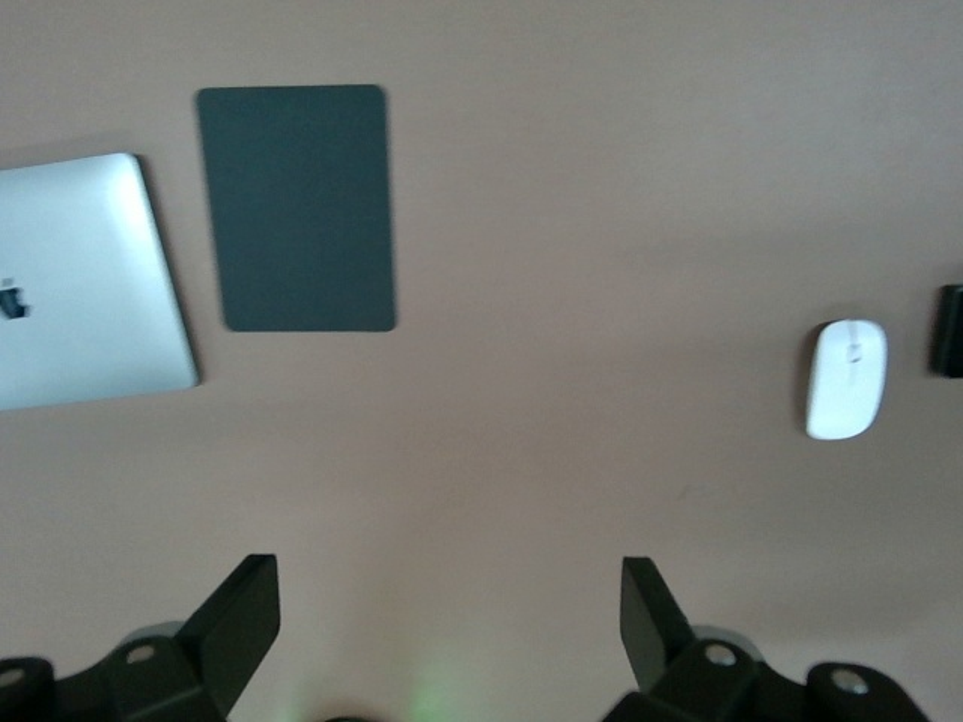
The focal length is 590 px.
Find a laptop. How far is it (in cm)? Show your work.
Location: (92, 327)
Endpoints: (72, 162), (99, 398)
Apparent size = sqrt((99 - 72)^2 + (398 - 162)^2) = 238 px
Physical size ≈ 21.4 cm
Distance from the camera = focal length * physical size / apparent size = 590 * 21.4 / 238 = 53.1 cm
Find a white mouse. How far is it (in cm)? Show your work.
Location: (847, 382)
Endpoints: (840, 438), (854, 320)
Apparent size = sqrt((854 - 840)^2 + (438 - 320)^2) = 119 px
Physical size ≈ 11.0 cm
Distance from the camera = focal length * physical size / apparent size = 590 * 11.0 / 119 = 54.5 cm
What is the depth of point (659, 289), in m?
0.520
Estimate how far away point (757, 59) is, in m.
0.468
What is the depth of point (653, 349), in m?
0.535
